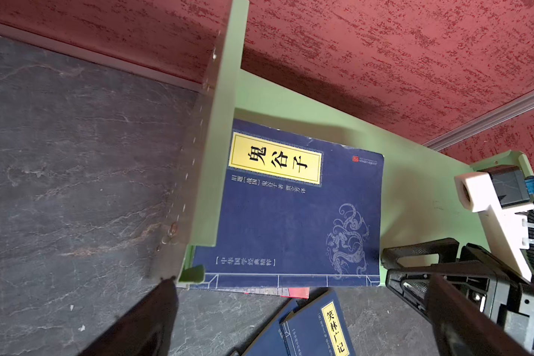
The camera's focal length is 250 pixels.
Operator: By how much should the gripper move forward to bring its tips level with the yellow title label @ (261, 156), in cm? Tell me briefly.
Robot: It's 14.2 cm.
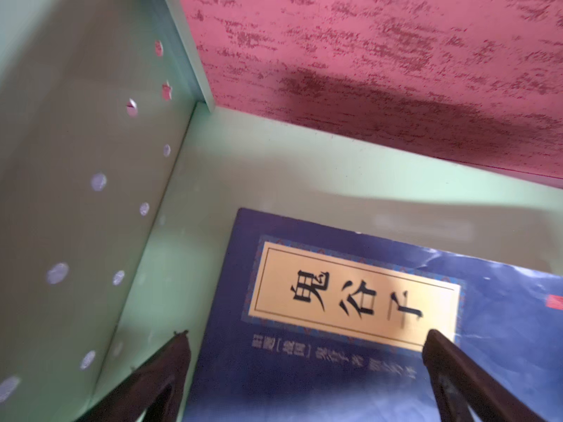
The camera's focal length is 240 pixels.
Operator: By how much should the gripper move forward to bring its tips level with the blue book, in cm? Tell me briefly.
Robot: It's 1.3 cm.
